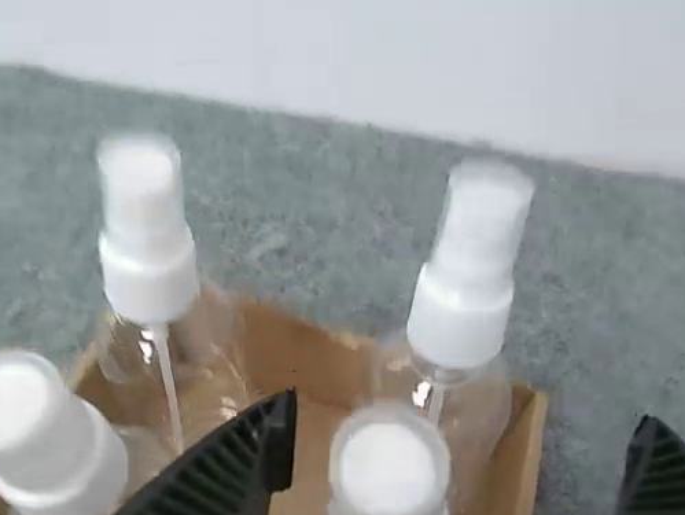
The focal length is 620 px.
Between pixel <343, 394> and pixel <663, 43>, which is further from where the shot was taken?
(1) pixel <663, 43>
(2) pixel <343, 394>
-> 1
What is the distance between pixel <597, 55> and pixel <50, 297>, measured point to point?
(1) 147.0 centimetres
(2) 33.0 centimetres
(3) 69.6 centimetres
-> 2
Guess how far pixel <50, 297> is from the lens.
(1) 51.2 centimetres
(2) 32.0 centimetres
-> 2
